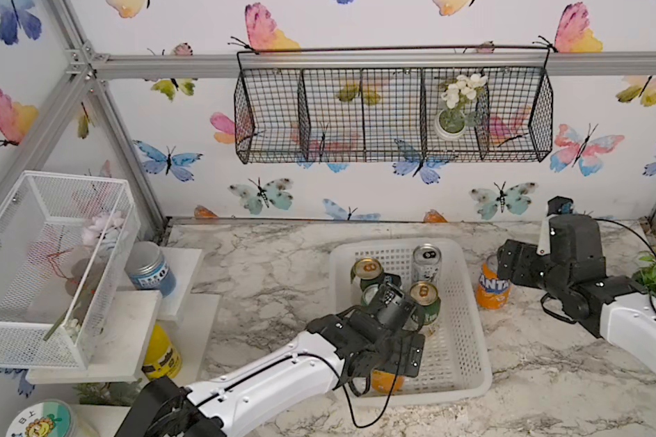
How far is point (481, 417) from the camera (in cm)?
93.1
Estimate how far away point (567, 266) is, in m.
0.693
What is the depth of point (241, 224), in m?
1.243
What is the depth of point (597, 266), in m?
0.702
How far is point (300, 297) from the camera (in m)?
1.097
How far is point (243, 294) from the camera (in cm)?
110.3
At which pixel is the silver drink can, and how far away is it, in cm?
(426, 257), 97.5 cm
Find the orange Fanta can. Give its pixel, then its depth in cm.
(492, 291), 102.3 cm
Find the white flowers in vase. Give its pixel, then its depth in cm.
(460, 94), 90.5 cm
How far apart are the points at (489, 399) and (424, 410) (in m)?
0.121
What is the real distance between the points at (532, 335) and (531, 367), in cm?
7.4
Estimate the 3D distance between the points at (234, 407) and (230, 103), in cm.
59.8
